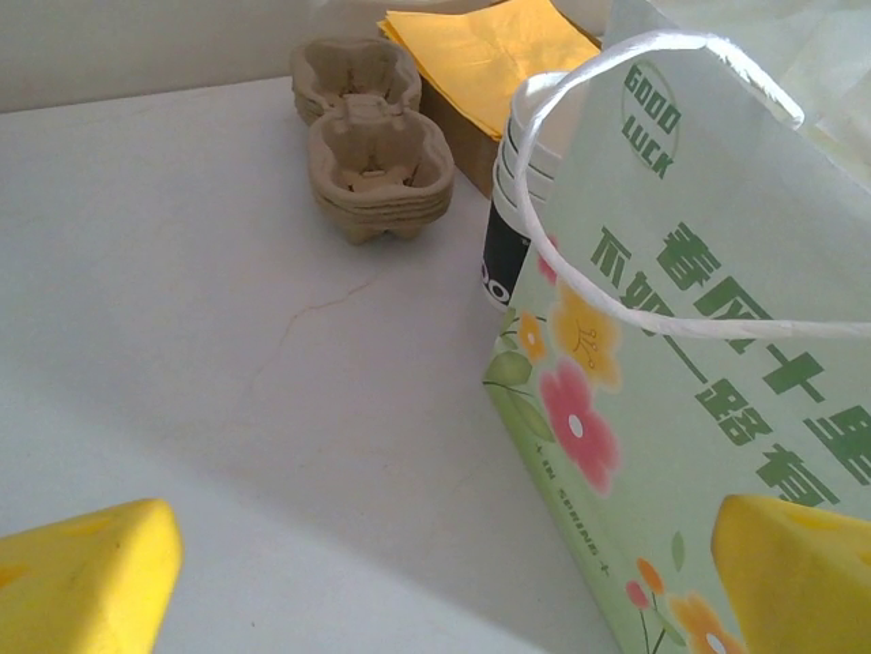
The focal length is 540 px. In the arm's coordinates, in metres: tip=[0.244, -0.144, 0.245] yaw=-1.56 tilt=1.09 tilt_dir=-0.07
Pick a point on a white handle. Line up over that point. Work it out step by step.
White handle: at (697, 327)
Going straight down, the gripper lands at: (381, 652)
Gap right in the image ≈ 0.070 m
Gap up in the image ≈ 0.056 m
Image right, in the arm's axes = (cos(yaw), sin(yaw)) = (cos(-1.56), sin(-1.56)) = (0.011, -1.000)
Image up, in the arm's axes = (-sin(yaw), cos(yaw)) = (1.000, 0.011)
Move = gap right × image right + gap up × image up = 0.070 × (0.011, -1.000) + 0.056 × (1.000, 0.011) = (0.057, -0.069) m
Target = tip + move = (0.244, -0.144) + (0.057, -0.069) = (0.301, -0.213) m
Distance to move = √(0.057² + (-0.069)²) = 0.089 m
Lined up to begin with (within 0.02 m)? 0.089 ≥ 0.02, so no
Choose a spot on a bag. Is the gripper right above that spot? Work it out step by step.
Bag: at (658, 391)
Going straight down, the gripper lands at: (381, 652)
Gap right in the image ≈ 0.092 m
Gap up in the image ≈ 0.072 m
Image right, in the arm's axes = (cos(yaw), sin(yaw)) = (cos(-1.56), sin(-1.56)) = (0.011, -1.000)
Image up, in the arm's axes = (-sin(yaw), cos(yaw)) = (1.000, 0.011)
Move = gap right × image right + gap up × image up = 0.092 × (0.011, -1.000) + 0.072 × (1.000, 0.011) = (0.073, -0.091) m
Target = tip + move = (0.244, -0.144) + (0.073, -0.091) = (0.317, -0.235) m
Distance to move = √(0.073² + (-0.091)²) = 0.117 m
Lined up (within 0.02 m)? 0.117 ≥ 0.02, so no
